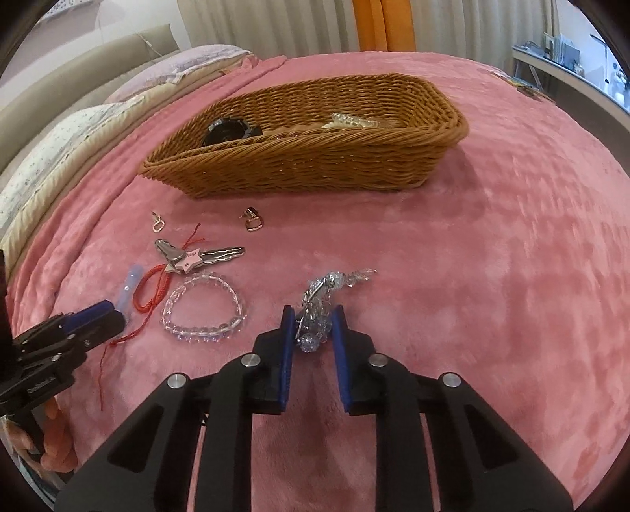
Find the depth of pixel (x=162, y=272).
6.7 inches
Which of these two is further from the camera: pixel (x=212, y=171), pixel (x=423, y=265)?
pixel (x=212, y=171)
Using depth, how far is pixel (x=353, y=427) from pixel (x=162, y=272)?
6.9 inches
Assess if pixel (x=433, y=174) is at a larger distance from the camera than pixel (x=353, y=427).
yes
i need the depth for pixel (x=472, y=213)
5.8 inches
quick q: pixel (x=497, y=236) under 10 inches from the cam?
yes
Straight-line distance, pixel (x=433, y=174) to pixel (x=423, y=265)?
3.7 inches
Give me the direct distance from pixel (x=472, y=213) to pixel (x=212, y=171).
8.1 inches
